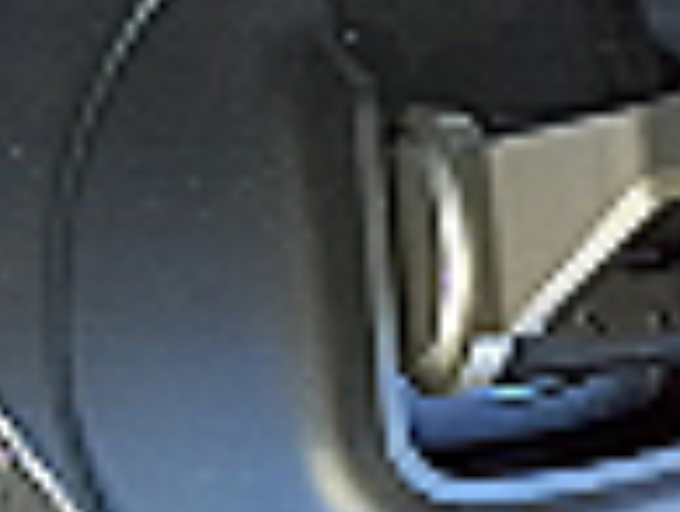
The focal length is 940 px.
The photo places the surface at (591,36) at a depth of 22.0 inches.
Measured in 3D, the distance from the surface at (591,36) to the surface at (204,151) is 10.2 inches.
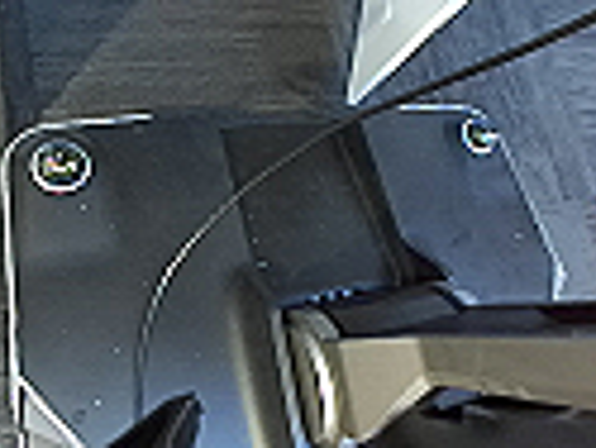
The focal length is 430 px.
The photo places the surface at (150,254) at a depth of 16.5 inches.
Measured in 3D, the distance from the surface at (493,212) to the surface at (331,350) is 15.0 inches.
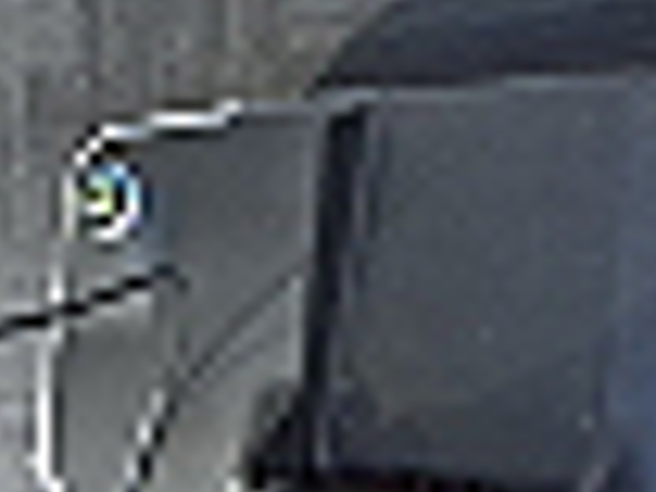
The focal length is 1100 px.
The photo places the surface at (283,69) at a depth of 43.0 inches.
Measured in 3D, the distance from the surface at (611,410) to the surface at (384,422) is 6.1 inches.
